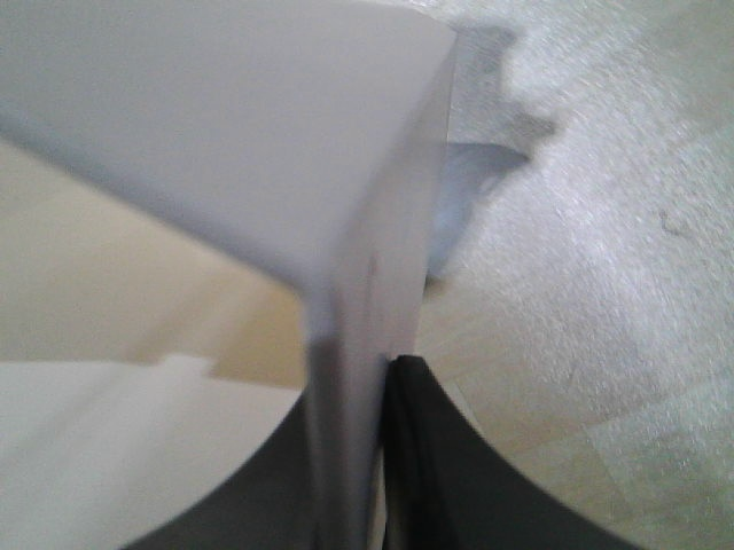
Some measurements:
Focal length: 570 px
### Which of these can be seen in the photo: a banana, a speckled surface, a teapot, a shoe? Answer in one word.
Surface

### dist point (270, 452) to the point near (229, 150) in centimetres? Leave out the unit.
4

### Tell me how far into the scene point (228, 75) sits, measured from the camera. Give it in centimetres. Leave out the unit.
9

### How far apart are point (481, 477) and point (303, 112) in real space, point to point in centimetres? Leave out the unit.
6

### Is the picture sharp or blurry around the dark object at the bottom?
It is blurry and out of focus there.

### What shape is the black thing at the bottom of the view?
Roughly triangular, narrowing toward the top

